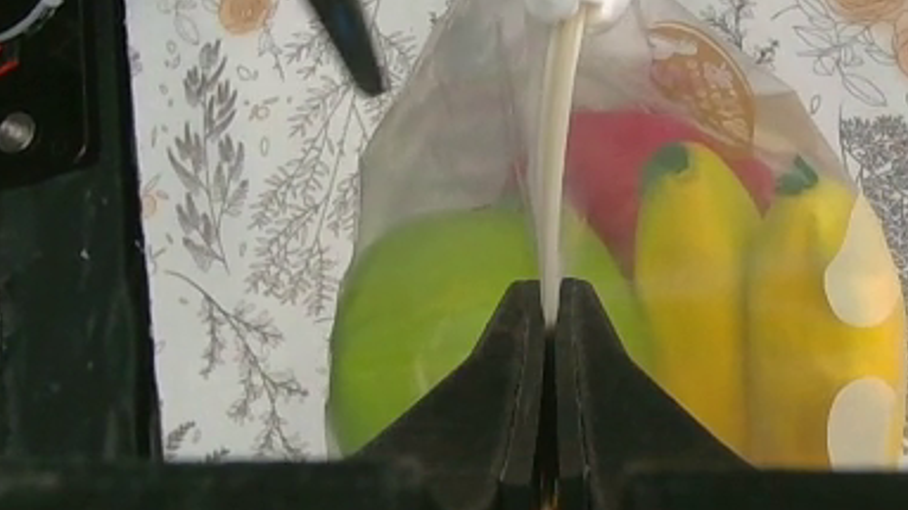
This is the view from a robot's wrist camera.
> If you packed items into a bag while scanning the picture left to right, would the yellow banana @ <695, 219> go in after the glossy green apple @ <423, 290>?
Yes
> With the camera turning rightward, would whatever is at the centre of the current view leave the shot earlier or later than the yellow banana @ <695, 219>?
Earlier
